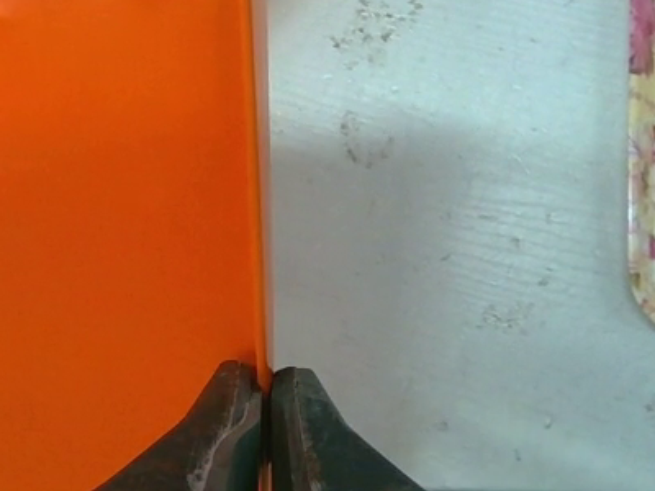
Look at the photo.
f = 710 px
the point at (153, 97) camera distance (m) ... 0.123
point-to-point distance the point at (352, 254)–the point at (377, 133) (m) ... 0.049
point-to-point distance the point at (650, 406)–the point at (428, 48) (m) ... 0.156
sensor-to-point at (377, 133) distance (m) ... 0.288
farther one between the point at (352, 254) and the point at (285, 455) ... point at (352, 254)
